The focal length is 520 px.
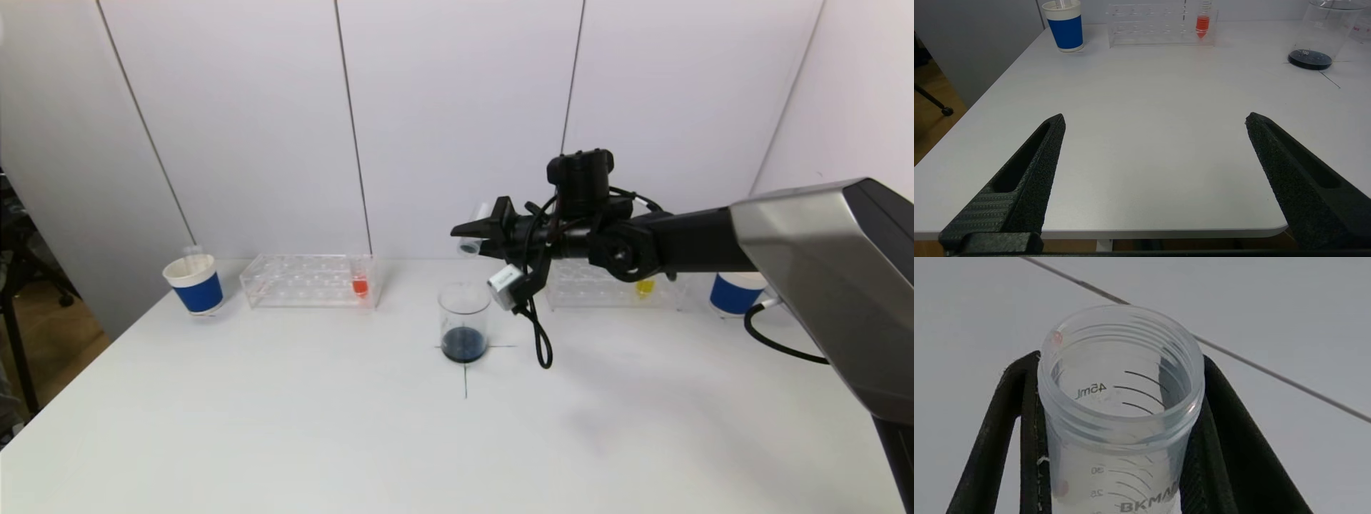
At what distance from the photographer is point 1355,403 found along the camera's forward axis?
0.45 metres

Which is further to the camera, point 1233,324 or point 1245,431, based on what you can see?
point 1233,324

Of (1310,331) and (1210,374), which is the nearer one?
(1210,374)

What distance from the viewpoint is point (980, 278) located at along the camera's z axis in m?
0.39

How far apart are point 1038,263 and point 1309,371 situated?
24.0cm

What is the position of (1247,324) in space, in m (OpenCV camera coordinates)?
(0.086, -0.051, 0.455)

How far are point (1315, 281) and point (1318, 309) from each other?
0.03 m

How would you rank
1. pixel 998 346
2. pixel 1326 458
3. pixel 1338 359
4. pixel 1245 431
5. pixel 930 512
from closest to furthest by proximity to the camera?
1. pixel 1245 431
2. pixel 930 512
3. pixel 998 346
4. pixel 1326 458
5. pixel 1338 359

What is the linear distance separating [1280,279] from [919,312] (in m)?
0.31

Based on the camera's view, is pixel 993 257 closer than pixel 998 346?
No

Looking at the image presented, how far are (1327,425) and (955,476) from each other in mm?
291

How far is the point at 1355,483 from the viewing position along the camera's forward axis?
16.70 inches

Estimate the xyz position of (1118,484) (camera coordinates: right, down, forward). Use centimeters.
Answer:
(-0.7, 2.7, 14.4)

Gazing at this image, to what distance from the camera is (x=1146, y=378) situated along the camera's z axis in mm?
172

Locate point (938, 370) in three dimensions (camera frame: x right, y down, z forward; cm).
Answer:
(-14.2, -1.0, 34.7)

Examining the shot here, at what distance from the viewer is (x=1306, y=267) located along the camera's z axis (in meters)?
0.50

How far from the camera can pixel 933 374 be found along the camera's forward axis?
13.56 inches

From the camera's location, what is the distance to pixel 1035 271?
407mm

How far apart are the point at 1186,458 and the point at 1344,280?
1.353 ft

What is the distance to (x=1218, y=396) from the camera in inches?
5.93

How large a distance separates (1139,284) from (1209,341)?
7.4cm

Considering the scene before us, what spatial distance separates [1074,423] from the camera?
0.433 ft

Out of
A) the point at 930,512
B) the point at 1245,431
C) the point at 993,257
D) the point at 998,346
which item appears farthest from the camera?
the point at 993,257
